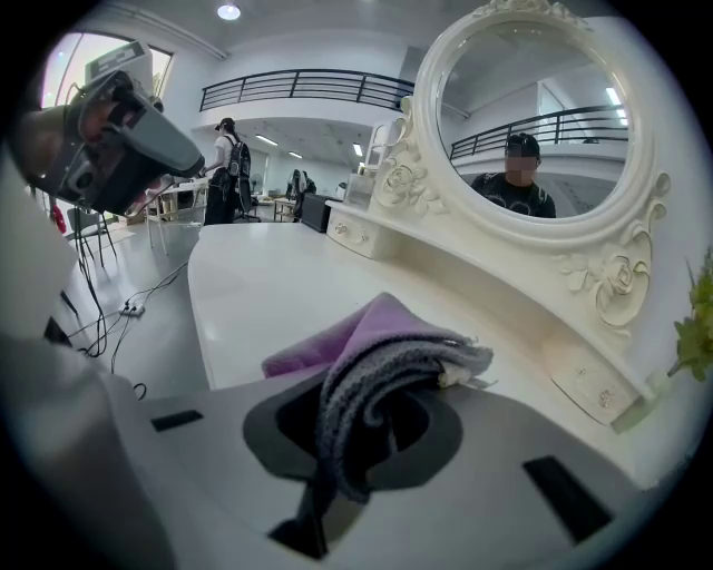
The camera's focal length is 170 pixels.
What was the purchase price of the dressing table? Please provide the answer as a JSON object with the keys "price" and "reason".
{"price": null, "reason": "The purchase price cannot be determined from the photo."}

Between the tabletop at pixel column 266, row 284 and the cloth at pixel column 380, row 352, what's the distance? Reply in plain English.
Just about 17.8 cm.

I want to know how far the tabletop at pixel column 266, row 284 is from the camera. Reply in plain English.
19.8 cm from the camera.

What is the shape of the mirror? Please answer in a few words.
Round to oval.

Give me the range from the camera to the cloth at pixel column 380, row 352. Reply in plain English.
Roughly 7.1 cm.

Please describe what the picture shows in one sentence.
A wide-angle view shows a purple and grey cloth at a gripper above a white dressing table with an ornate mirror, in a large room with a railed balcony and a person wearing a backpack in the background.

Estimate the distance from the camera to the point at column 492, row 272. Reply in plain English.
Around 19.3 cm.

